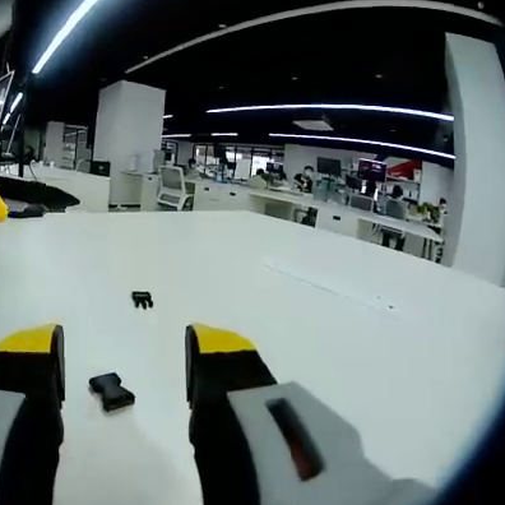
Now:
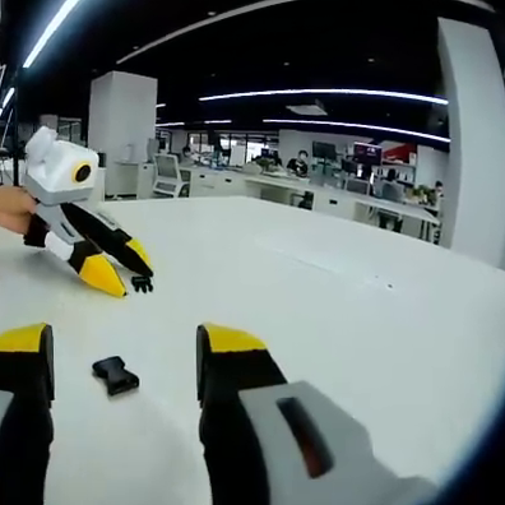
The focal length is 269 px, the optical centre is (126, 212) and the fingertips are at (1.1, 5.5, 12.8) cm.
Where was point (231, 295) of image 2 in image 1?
[230, 312]
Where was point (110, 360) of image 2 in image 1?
[107, 376]
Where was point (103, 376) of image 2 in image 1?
[100, 392]
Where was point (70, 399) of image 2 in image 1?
[67, 413]
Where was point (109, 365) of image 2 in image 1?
[105, 381]
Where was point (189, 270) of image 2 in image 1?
[189, 286]
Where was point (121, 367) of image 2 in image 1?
[118, 384]
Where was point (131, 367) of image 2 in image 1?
[126, 384]
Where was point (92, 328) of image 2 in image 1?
[91, 341]
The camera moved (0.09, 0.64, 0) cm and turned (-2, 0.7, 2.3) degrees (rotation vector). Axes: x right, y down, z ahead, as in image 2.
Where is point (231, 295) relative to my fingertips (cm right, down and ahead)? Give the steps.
Match in image 1: (230, 312)
Lens distortion: too large to triangulate
Depth ~ 28.4 cm
Right of the camera ~ 12.1 cm
Down from the camera ~ 9.6 cm
Offset = (right, down, depth) - fingertips = (12.1, 9.6, 28.4) - (1.1, 5.5, 12.8) = (11.0, 4.1, 15.6) cm
Between the fingers? no
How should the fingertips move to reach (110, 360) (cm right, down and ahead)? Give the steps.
Match in image 1: (107, 376)
Lens distortion: too large to triangulate
Depth ~ 16.5 cm
Right of the camera ~ -1.1 cm
Down from the camera ~ 10.2 cm
Offset = (right, down, depth) - fingertips = (-1.1, 10.2, 16.5) - (1.1, 5.5, 12.8) = (-2.2, 4.7, 3.7) cm
Between the fingers? no
